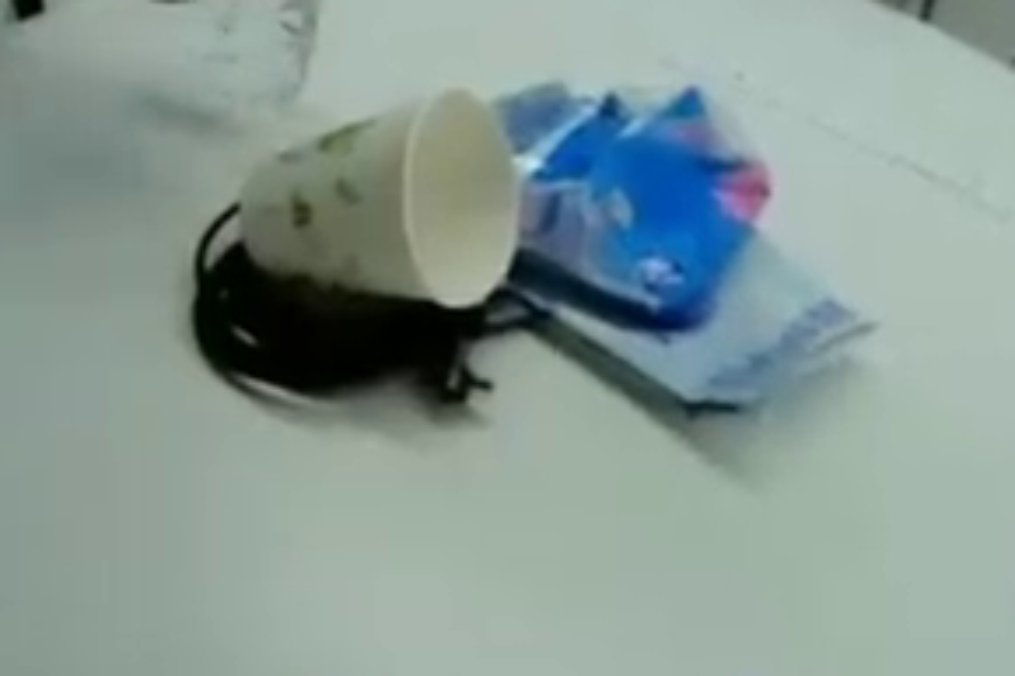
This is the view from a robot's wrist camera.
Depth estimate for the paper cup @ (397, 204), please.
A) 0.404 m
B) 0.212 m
B
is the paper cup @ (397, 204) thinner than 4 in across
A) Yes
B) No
A
